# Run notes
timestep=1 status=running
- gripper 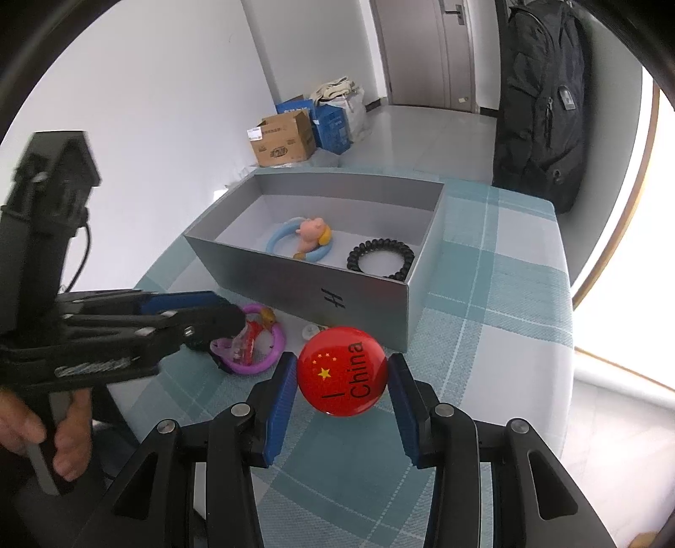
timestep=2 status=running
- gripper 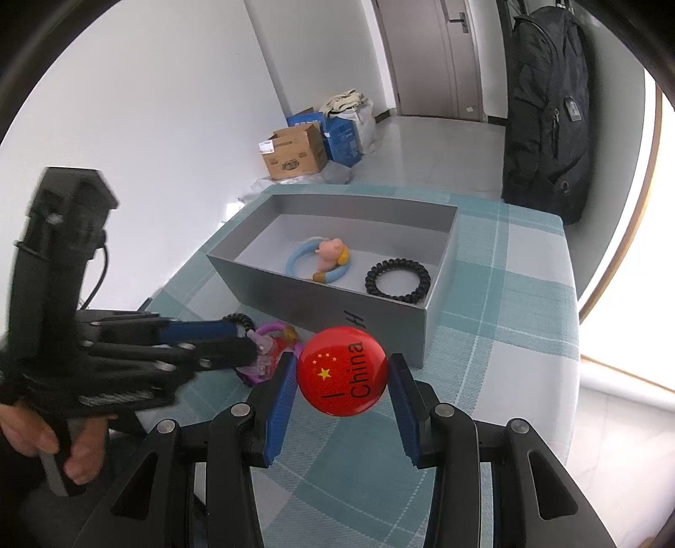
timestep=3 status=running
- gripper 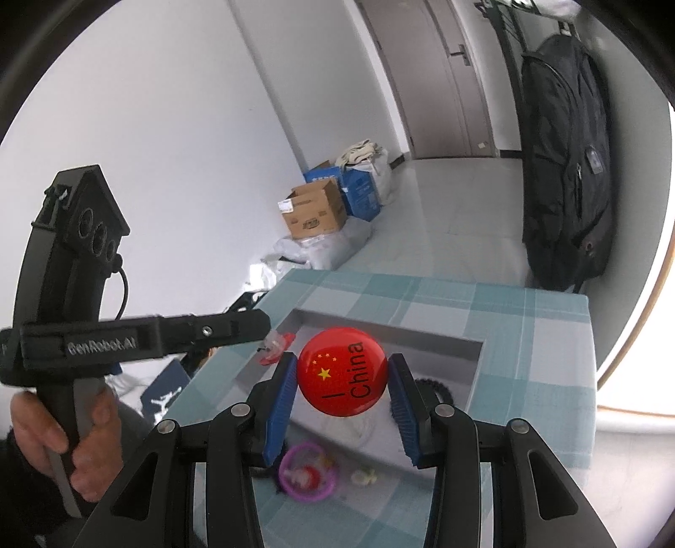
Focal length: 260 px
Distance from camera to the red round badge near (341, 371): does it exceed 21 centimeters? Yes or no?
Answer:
no
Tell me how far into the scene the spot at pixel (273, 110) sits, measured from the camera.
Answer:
108.6 centimeters
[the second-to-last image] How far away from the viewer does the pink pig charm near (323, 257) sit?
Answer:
22.5 centimeters
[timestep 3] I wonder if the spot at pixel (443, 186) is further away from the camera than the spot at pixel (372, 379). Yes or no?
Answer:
yes
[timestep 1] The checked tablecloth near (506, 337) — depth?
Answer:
14.3 centimeters
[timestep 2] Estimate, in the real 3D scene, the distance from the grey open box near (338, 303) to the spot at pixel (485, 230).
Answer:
18.4 centimeters
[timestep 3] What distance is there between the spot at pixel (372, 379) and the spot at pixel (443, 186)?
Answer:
178.7 centimeters
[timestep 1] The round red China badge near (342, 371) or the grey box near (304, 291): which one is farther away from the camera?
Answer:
the grey box
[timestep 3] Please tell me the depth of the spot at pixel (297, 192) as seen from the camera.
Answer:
123.6 centimeters
